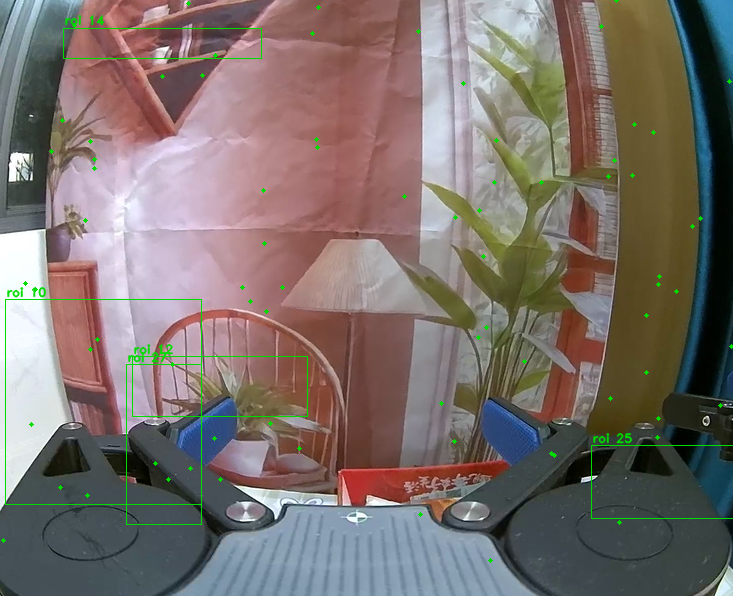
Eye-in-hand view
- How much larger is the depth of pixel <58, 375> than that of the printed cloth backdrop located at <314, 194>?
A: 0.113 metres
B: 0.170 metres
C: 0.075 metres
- B: 0.170 metres
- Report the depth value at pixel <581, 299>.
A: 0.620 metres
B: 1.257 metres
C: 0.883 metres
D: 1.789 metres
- A: 0.620 metres
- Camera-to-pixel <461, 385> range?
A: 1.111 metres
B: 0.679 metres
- B: 0.679 metres
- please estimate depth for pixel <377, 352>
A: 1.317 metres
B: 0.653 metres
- B: 0.653 metres
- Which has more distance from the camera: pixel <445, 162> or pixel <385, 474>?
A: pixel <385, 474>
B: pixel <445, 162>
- B: pixel <445, 162>
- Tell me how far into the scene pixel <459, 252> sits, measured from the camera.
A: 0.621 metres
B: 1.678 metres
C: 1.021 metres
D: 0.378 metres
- A: 0.621 metres
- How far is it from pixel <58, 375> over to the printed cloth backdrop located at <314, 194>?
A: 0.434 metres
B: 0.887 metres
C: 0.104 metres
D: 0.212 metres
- B: 0.887 metres
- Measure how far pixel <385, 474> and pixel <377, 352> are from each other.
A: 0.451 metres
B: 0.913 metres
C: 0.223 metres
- C: 0.223 metres
